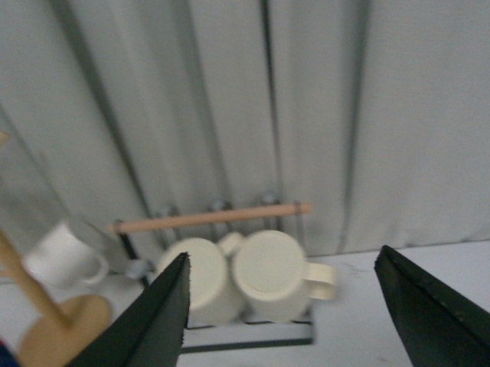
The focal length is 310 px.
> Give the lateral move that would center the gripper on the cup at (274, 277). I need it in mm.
20 to the right
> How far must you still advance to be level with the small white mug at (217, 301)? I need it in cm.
13.1
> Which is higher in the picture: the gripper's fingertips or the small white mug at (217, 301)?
the gripper's fingertips
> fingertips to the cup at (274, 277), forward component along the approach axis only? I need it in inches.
5.4
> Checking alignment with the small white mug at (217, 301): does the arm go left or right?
left
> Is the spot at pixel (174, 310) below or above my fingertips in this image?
below
